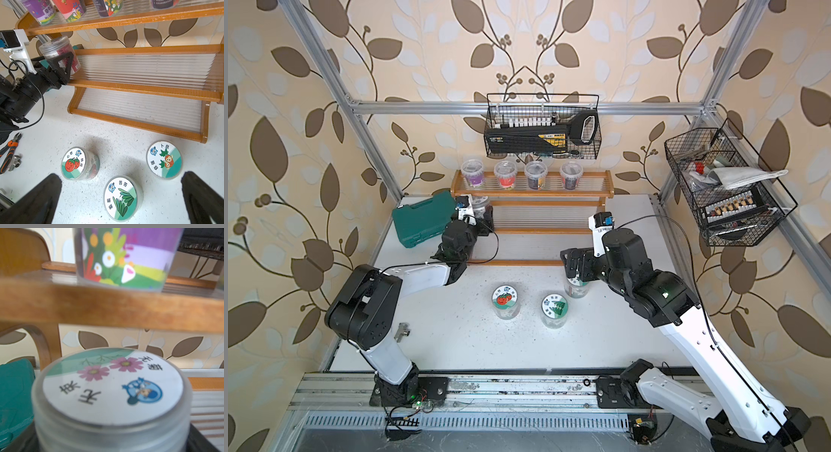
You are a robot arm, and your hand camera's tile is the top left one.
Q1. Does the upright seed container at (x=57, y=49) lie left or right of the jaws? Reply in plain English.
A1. The upright seed container at (x=57, y=49) is positioned to the gripper's left.

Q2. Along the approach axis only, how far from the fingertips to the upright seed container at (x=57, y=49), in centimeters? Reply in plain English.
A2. The remaining forward travel before the fingers are even with the upright seed container at (x=57, y=49) is 30.8 centimeters.

